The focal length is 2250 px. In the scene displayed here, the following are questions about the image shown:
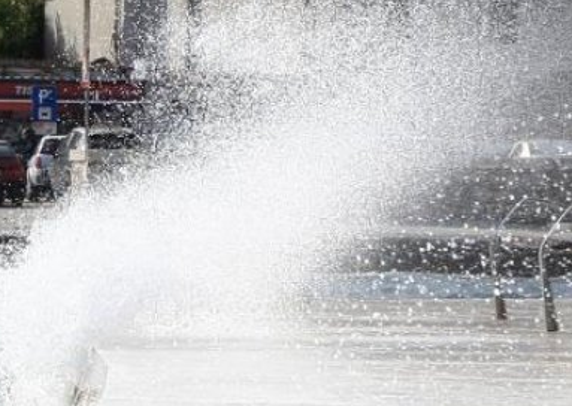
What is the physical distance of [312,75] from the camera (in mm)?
34369

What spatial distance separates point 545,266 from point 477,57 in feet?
194

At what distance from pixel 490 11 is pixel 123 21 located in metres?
11.5

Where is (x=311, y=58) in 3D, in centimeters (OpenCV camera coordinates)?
(37, -210, 3271)

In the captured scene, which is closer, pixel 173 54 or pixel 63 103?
pixel 173 54

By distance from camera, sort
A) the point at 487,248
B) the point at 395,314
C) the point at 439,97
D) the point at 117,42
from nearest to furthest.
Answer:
the point at 395,314 < the point at 487,248 < the point at 439,97 < the point at 117,42

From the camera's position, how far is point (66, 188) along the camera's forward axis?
46.8 meters

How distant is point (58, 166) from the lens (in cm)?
4865

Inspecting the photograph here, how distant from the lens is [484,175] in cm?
4128

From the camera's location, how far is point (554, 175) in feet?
139

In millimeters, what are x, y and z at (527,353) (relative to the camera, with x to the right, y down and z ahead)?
(1255, 778, 11648)

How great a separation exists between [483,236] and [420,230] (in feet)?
5.14

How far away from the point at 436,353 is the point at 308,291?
5367 mm

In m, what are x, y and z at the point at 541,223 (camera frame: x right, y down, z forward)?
(4.84, 0.38, 42.53)

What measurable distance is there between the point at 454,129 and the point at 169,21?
23.3 meters

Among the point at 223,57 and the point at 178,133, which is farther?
the point at 178,133

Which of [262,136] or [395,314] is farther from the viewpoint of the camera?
[262,136]

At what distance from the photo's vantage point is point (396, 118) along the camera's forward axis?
150ft

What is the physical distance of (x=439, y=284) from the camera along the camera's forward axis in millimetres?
26578

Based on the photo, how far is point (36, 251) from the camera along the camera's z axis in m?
23.5

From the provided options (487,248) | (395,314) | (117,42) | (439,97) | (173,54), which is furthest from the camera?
(117,42)

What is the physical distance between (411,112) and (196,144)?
34.1 ft

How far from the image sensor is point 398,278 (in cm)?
2682
